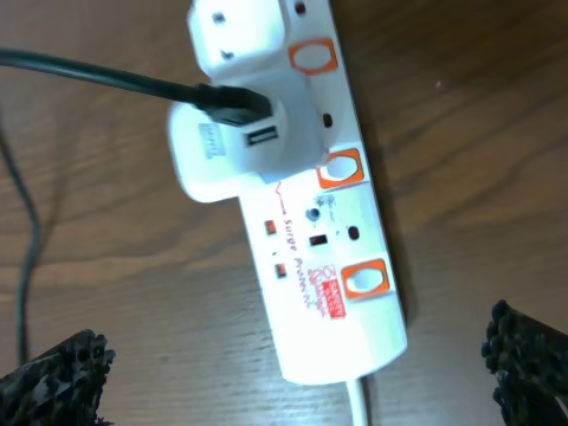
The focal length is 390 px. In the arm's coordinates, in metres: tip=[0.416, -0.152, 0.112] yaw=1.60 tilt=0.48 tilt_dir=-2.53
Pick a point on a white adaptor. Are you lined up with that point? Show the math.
White adaptor: at (296, 166)
Spot straight below the gripper: (335, 277)
Error right in the picture ≈ -0.012 m
Error up in the picture ≈ 0.051 m
Picture right, in the arm's axes = (cos(yaw), sin(yaw)) = (cos(1.60), sin(1.60)) = (-0.029, 1.000)
Picture up, in the arm's axes = (-sin(yaw), cos(yaw)) = (-1.000, -0.029)
Move = error right × picture right + error up × picture up = -0.012 × (-0.029, 1.000) + 0.051 × (-1.000, -0.029) = (-0.051, -0.013) m
New position = tip + move = (0.416, -0.152) + (-0.051, -0.013) = (0.365, -0.165) m
Length of the move = √((-0.051)² + (-0.013)²) = 0.053 m
Lined up (within 0.02 m)? 0.053 ≥ 0.02, so no
